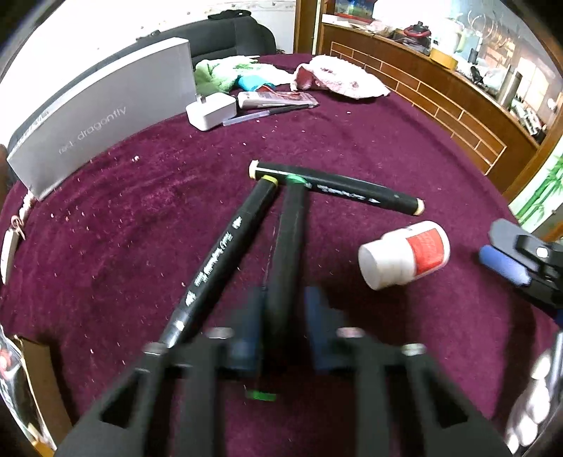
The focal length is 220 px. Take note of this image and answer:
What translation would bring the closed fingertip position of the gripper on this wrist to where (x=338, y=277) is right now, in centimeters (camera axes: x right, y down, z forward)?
(3.6, -1.0, 0.2)

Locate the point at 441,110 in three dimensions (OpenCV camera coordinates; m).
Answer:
(0.585, -0.469, 0.523)

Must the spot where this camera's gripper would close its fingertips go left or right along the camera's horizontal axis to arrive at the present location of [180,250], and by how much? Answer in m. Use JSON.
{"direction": "left", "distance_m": 0.070}

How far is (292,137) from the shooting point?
0.655ft

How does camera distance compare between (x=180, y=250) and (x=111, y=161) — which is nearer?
(x=180, y=250)

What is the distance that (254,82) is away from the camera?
0.238m

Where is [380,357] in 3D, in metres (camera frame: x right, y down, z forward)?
(0.032, 0.040, 0.058)

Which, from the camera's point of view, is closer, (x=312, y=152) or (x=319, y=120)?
(x=312, y=152)

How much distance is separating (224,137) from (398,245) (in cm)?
18.6

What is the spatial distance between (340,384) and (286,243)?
0.091 meters

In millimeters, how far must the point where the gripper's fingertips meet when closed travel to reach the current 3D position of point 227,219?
64

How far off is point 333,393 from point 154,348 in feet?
0.317

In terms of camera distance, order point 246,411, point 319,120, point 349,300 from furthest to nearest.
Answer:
point 319,120 → point 349,300 → point 246,411

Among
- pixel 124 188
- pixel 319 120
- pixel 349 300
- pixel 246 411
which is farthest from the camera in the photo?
pixel 319 120

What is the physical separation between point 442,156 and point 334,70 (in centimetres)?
19.1

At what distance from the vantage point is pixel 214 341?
0.069 m

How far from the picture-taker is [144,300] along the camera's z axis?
0.384 feet

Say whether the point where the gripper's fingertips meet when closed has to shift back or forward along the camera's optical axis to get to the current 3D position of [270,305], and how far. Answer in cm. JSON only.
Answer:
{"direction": "back", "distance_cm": 2.5}

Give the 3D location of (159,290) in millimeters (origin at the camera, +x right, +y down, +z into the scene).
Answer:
(-80, 34, 121)

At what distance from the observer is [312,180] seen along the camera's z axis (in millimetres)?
155

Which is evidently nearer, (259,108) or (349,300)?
(349,300)

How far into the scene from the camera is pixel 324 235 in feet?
0.481

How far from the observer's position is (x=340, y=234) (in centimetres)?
14.8

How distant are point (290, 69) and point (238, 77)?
0.367ft

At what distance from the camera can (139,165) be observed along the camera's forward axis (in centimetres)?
17.8

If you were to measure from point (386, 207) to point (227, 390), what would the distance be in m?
0.171

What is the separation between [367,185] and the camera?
0.154 metres
